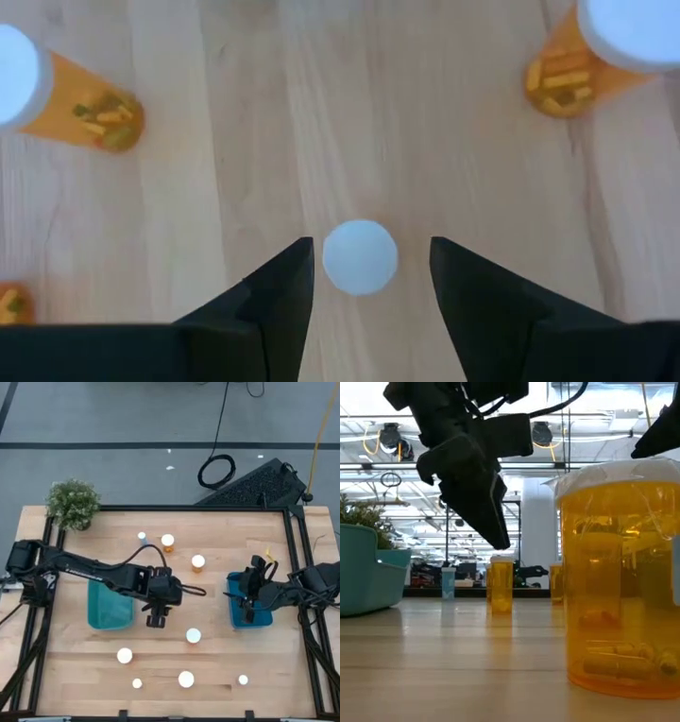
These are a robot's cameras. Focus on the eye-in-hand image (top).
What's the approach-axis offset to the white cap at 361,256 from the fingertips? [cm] 1 centimeter from the fingertips.
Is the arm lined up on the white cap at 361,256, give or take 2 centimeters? yep
